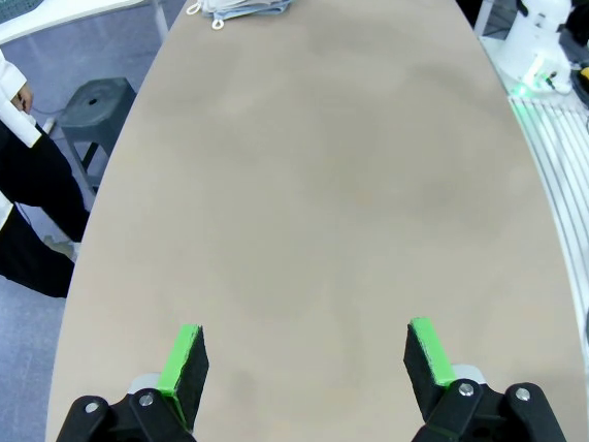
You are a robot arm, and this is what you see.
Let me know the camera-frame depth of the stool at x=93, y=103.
123.9 centimeters
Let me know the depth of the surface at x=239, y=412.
31.7 centimeters
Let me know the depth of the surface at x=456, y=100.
51.5 centimeters
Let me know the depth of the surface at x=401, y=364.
33.4 centimeters
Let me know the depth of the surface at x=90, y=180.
150.1 centimeters
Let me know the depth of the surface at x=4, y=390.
109.6 centimeters
